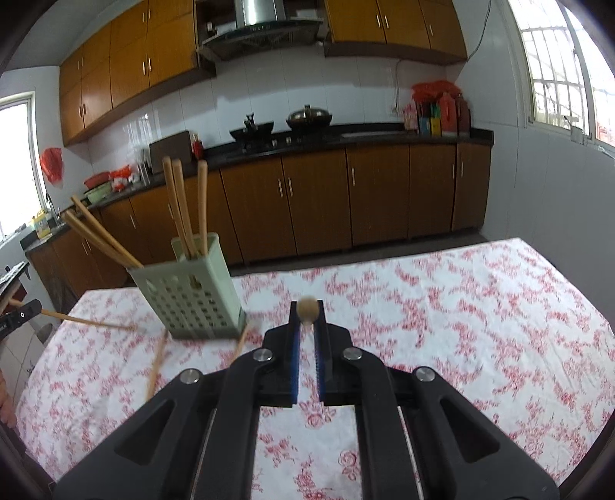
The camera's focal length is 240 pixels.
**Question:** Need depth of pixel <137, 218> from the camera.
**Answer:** Roughly 1377 mm from the viewpoint.

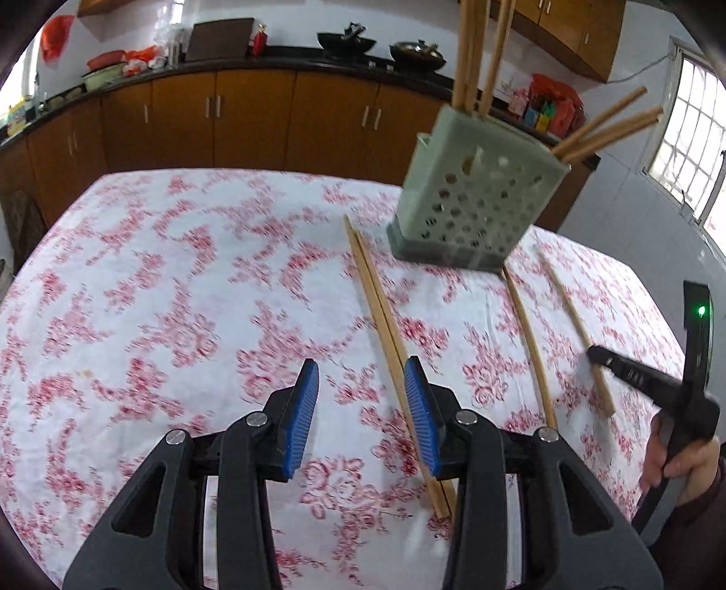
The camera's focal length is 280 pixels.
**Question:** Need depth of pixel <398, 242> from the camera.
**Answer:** Roughly 252 mm from the viewpoint.

